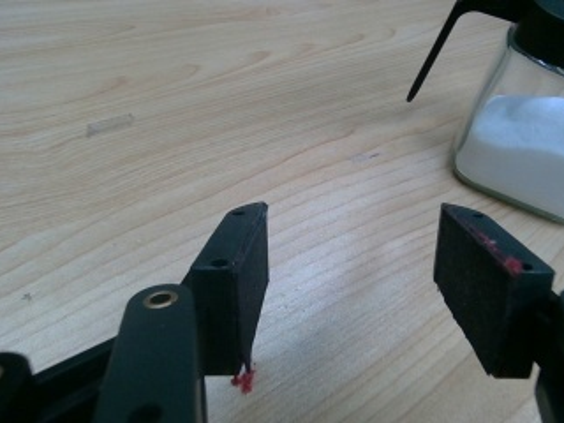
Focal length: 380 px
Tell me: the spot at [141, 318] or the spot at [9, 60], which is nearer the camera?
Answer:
the spot at [141, 318]
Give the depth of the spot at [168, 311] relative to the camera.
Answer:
approximately 0.07 m
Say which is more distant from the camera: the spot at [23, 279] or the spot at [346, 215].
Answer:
the spot at [346, 215]
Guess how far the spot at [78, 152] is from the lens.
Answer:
approximately 0.18 m
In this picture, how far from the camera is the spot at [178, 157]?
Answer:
approximately 0.18 m
